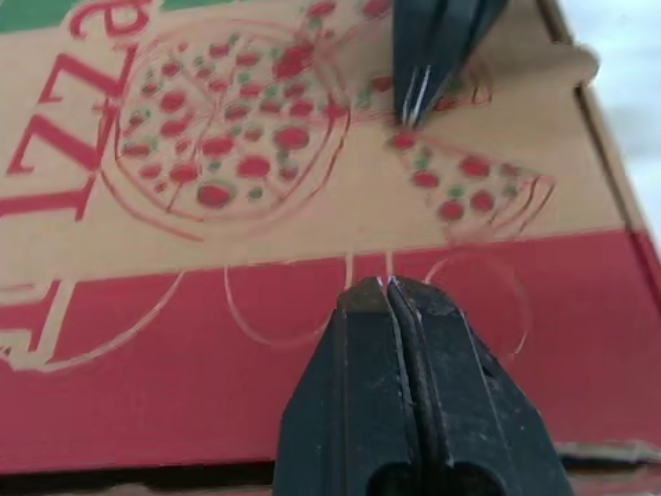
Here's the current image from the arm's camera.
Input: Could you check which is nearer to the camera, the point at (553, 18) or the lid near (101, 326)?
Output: the lid near (101, 326)
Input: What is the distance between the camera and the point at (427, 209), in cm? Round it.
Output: 12 centimetres
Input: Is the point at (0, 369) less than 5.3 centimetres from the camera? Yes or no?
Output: no
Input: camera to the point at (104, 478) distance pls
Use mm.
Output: 105 millimetres
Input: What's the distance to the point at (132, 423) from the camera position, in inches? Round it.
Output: 4 inches
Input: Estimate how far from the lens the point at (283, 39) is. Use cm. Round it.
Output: 17 centimetres
